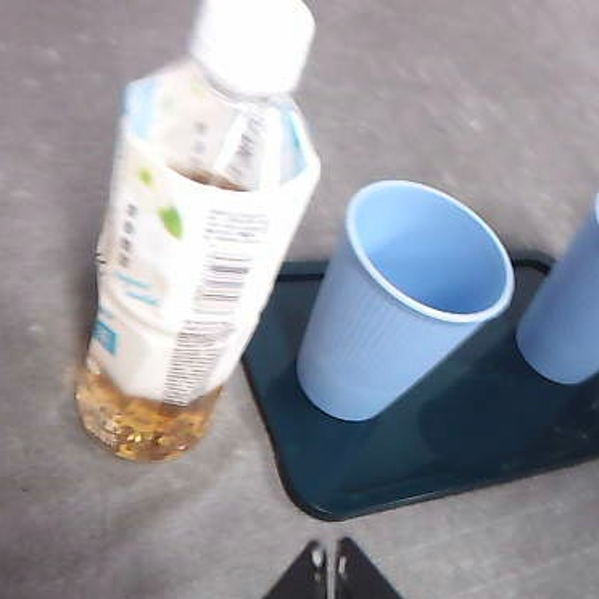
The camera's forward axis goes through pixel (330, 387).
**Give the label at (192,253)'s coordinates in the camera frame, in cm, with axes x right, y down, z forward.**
(-4.3, -4.2, 22.9)

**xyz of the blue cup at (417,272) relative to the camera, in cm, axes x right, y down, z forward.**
(4.5, -6.0, 37.8)

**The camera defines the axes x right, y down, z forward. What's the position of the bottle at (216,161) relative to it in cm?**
(-3.4, -6.8, 21.9)

